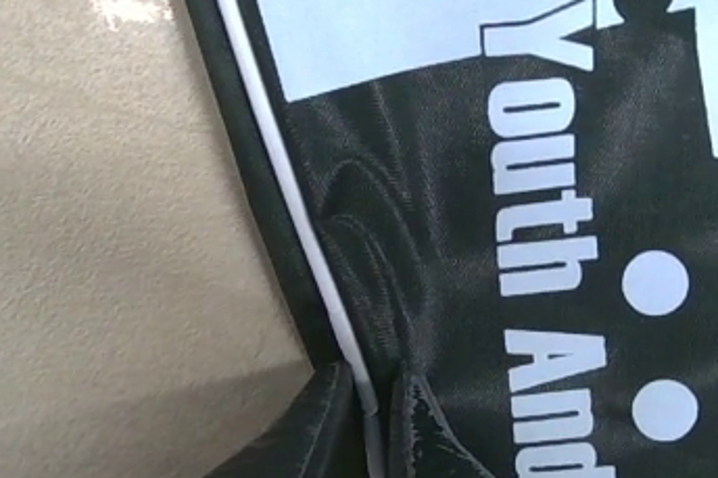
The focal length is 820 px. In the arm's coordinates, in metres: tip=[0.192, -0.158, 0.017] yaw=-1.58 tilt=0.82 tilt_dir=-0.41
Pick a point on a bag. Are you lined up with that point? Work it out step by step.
Bag: pixel (641, 69)
Going straight down, the gripper lands at: (371, 389)
Gap right in the image: about 0.044 m
Gap up in the image: about 0.057 m
Image right, in the arm's axes = (cos(yaw), sin(yaw)) = (cos(-1.58), sin(-1.58)) = (-0.009, -1.000)
Image up, in the arm's axes = (-sin(yaw), cos(yaw)) = (1.000, -0.009)
Move = gap right * image right + gap up * image up = 0.044 * (-0.009, -1.000) + 0.057 * (1.000, -0.009) = (0.057, -0.045) m
New position = tip + move = (0.192, -0.158) + (0.057, -0.045) = (0.249, -0.203) m
Length of the move = sqrt(0.057^2 + (-0.045)^2) = 0.073 m
Lined up (within 0.02 m)? 0.073 >= 0.02, so no
